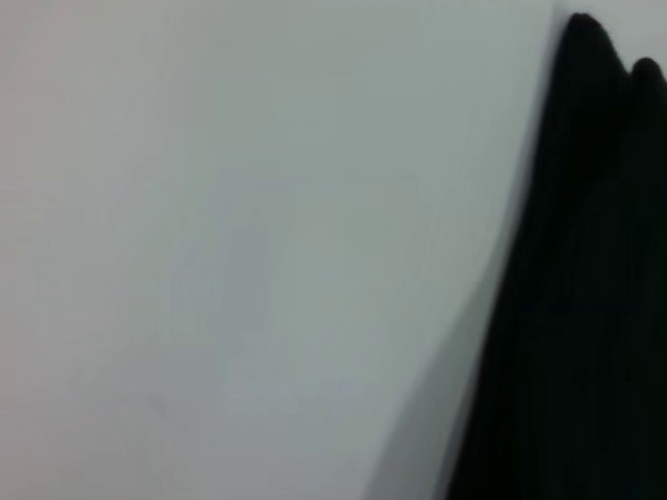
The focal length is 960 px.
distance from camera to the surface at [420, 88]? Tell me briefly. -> It's 22 centimetres away.
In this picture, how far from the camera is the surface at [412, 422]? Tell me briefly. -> About 20 centimetres.
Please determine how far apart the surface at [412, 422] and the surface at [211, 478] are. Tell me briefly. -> ~5 centimetres
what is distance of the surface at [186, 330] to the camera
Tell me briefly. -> 16 centimetres, roughly.
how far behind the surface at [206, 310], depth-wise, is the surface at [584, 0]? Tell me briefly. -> The gap is 11 centimetres.
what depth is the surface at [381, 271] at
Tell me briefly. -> Maybe 20 centimetres.
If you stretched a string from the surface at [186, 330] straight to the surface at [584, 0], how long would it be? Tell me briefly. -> Roughly 17 centimetres in a straight line.
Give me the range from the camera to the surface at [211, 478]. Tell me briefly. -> It's roughly 16 centimetres from the lens.
